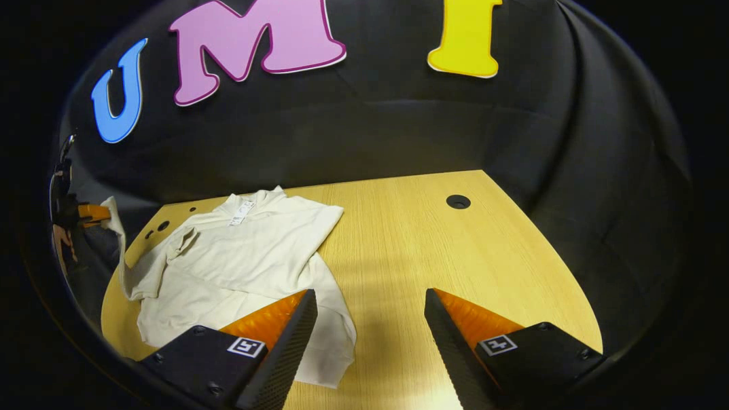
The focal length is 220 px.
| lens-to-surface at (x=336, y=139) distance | 46 centimetres. |
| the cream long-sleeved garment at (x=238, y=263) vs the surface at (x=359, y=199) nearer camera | The cream long-sleeved garment at (x=238, y=263). |
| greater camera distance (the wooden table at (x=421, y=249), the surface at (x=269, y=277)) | The wooden table at (x=421, y=249). |
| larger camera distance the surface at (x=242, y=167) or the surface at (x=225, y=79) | The surface at (x=242, y=167). |
